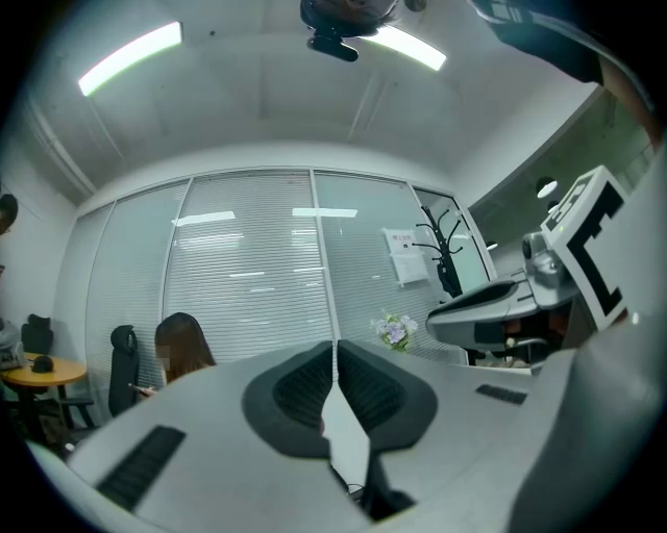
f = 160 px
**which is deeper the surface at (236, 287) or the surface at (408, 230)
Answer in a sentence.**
It would be the surface at (408, 230).

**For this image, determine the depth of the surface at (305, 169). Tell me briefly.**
Maybe 1191 mm.

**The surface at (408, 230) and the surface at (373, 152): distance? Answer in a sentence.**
The distance is about 1062 mm.

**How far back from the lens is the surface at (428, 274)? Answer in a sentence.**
It's roughly 1153 mm from the lens.

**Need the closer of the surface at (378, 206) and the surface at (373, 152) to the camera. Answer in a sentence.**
I'd say the surface at (378, 206).

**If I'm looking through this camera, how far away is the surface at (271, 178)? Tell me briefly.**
Around 1121 mm.

